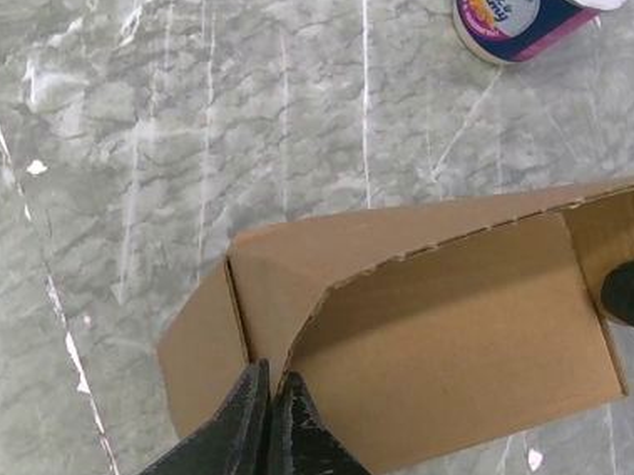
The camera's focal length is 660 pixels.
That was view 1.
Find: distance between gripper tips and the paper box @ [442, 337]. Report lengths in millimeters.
49 mm.

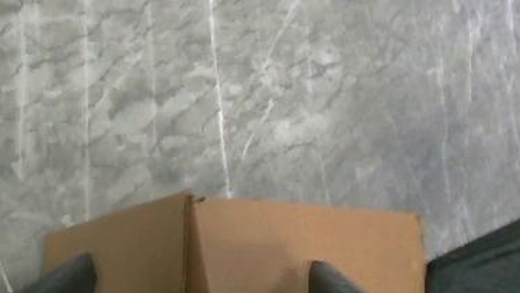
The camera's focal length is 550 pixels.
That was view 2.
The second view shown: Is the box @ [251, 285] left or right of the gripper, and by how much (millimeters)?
14 mm right.

